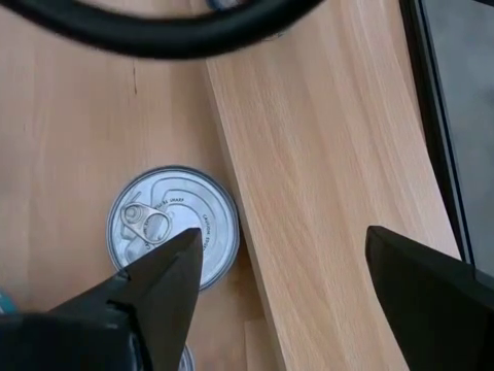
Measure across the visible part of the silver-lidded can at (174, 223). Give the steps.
Physical size ≈ 8.5 cm
Edges: (112, 208), (239, 239)
Apparent size = √((239 − 112)² + (239 − 208)²) = 131 px
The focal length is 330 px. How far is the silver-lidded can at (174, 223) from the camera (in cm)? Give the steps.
Depth = focal length × physical size / apparent size = 330 × 8.5 / 131 = 21.4 cm
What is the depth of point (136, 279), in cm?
6.9
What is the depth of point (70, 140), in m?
0.230
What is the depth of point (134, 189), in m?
0.215
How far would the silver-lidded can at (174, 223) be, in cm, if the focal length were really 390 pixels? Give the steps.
Depth = focal length × physical size / apparent size = 390 × 8.5 / 131 = 25.3 cm
